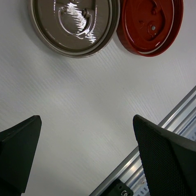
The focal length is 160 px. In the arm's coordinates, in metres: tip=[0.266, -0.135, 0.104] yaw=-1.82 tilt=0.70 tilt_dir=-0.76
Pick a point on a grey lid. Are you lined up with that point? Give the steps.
Grey lid: at (74, 24)
Where the gripper would land if it went straight down: (61, 95)
Gap right in the picture ~ 0.020 m
Gap up in the picture ~ 0.096 m
Picture right, in the arm's axes = (cos(yaw), sin(yaw)) = (cos(-1.82), sin(-1.82)) = (-0.247, -0.969)
Picture up, in the arm's axes = (-sin(yaw), cos(yaw)) = (0.969, -0.247)
Move = gap right * picture right + gap up * picture up = 0.020 * (-0.247, -0.969) + 0.096 * (0.969, -0.247) = (0.088, -0.043) m
New position = tip + move = (0.266, -0.135) + (0.088, -0.043) = (0.354, -0.178) m
Length of the move = sqrt(0.088**2 + (-0.043)**2) = 0.098 m
Lined up (within 0.02 m)? 0.098 >= 0.02, so no
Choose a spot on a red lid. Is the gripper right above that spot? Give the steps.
Red lid: at (150, 22)
Where the gripper would land if it went straight down: (61, 95)
Gap right in the picture ~ 0.146 m
Gap up in the picture ~ 0.105 m
Picture right, in the arm's axes = (cos(yaw), sin(yaw)) = (cos(-1.82), sin(-1.82)) = (-0.247, -0.969)
Picture up, in the arm's axes = (-sin(yaw), cos(yaw)) = (0.969, -0.247)
Move = gap right * picture right + gap up * picture up = 0.146 * (-0.247, -0.969) + 0.105 * (0.969, -0.247) = (0.066, -0.167) m
New position = tip + move = (0.266, -0.135) + (0.066, -0.167) = (0.332, -0.302) m
Length of the move = sqrt(0.066**2 + (-0.167)**2) = 0.180 m
Lined up (within 0.02 m)? 0.180 >= 0.02, so no
